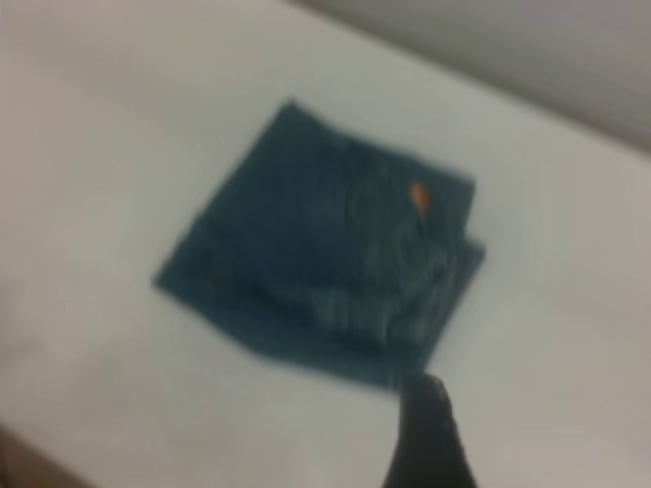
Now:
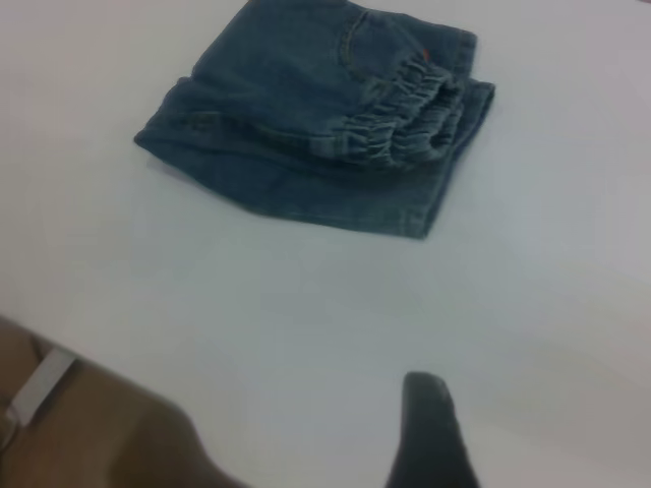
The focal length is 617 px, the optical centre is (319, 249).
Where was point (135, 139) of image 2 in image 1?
[152, 280]
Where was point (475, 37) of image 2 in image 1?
[473, 186]
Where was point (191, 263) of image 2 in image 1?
[200, 419]
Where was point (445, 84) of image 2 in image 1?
[442, 257]
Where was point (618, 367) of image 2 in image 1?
out of view
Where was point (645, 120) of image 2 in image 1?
[622, 295]
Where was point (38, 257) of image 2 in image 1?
[62, 398]
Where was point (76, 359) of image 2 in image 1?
out of view
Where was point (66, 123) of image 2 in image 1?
[88, 247]
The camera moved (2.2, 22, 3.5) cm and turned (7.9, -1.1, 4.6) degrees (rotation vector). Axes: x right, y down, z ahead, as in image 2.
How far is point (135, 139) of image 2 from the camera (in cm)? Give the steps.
In image 1: (152, 280)
Lens distortion: small
Without the rotation = (152, 280) rotated by (-7.9, 1.1, -4.6) degrees = (168, 379)
Disparity in y = 379 - 139 = 240 px
Pixels from centre = 379 - 249 = 130 px
Depth = (focal length * move down - pixels from centre * move ahead) / disparity = (617 * 22 - 130 * 3.5) / 240 = (13574 - 455) / 240 = 13119 / 240 = 54.7 cm
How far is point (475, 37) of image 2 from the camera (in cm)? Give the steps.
In image 1: (473, 186)
Lens distortion: small
Without the rotation = (473, 186) rotated by (-7.9, 1.1, -4.6) degrees = (483, 259)
Disparity in y = 259 - 37 = 222 px
Pixels from centre = 259 - 249 = 10 px
Depth = (focal length * move down - pixels from centre * move ahead) / disparity = (617 * 22 - 10 * 3.5) / 222 = (13574 - 35) / 222 = 13539 / 222 = 61.0 cm
